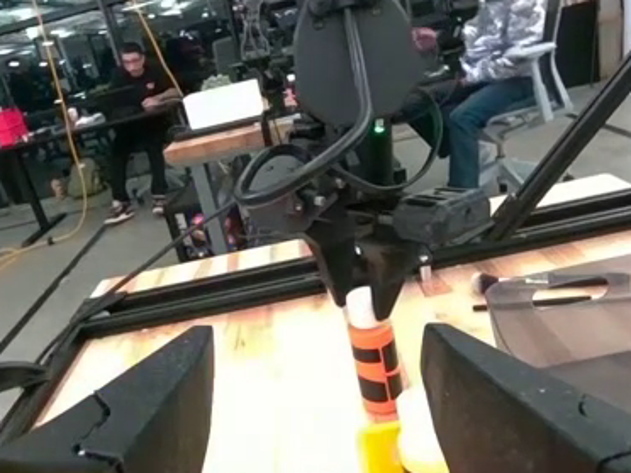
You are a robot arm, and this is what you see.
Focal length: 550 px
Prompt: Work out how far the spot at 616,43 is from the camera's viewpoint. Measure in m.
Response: The spot at 616,43 sits about 4.197 m away.

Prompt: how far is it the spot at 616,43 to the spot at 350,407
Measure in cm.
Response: Straight line: 459.6 cm.

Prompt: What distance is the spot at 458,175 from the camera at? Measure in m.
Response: Its depth is about 2.511 m.

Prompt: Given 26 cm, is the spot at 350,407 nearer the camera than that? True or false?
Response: false

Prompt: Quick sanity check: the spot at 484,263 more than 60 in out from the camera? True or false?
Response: false

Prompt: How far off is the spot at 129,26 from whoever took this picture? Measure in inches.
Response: Its depth is about 167.4 in.

